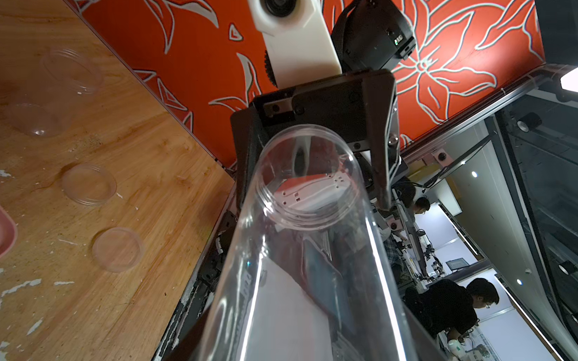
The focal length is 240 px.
Need depth of the point at <228, 80> from the camera. Use inches. Reply in plain English.
Approximately 27.6 inches.
Need depth of the point at <148, 339> from the camera. Use inches. Reply in plain English.
Approximately 14.2 inches.
Need depth of the point at <207, 24> from the camera. Use inches. Reply in plain English.
Approximately 24.8 inches.
Need depth of the point at <51, 11> from the camera. Use inches. Reply in plain English.
Approximately 19.9 inches.
Need depth of the point at <430, 14> from the camera. Use inches. Reply in plain English.
Approximately 23.2 inches.
Need depth of the point at <72, 88> from the camera. Use inches. Reply in plain English.
Approximately 18.1 inches.
